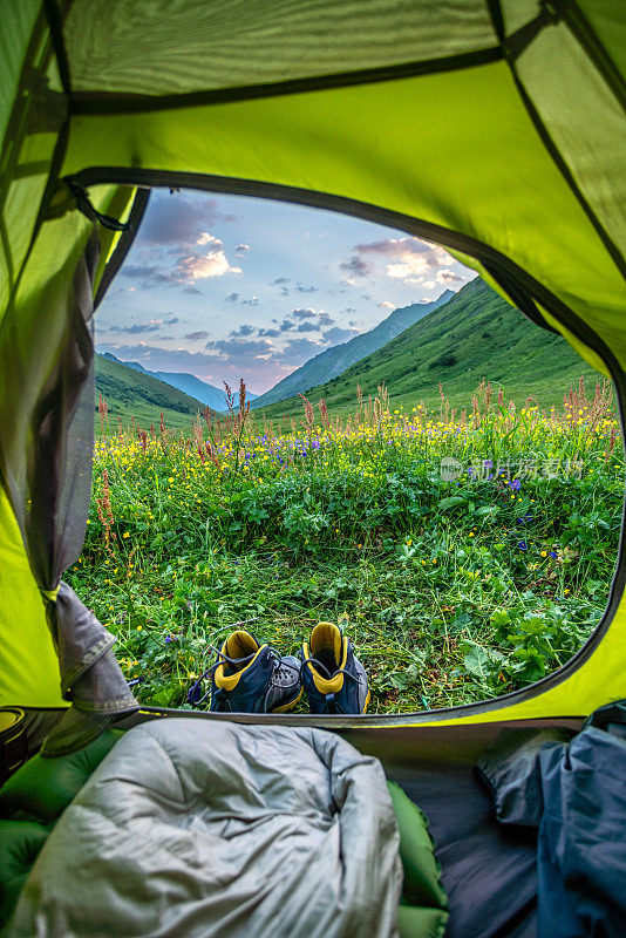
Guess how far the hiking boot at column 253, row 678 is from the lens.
Around 975 millimeters.
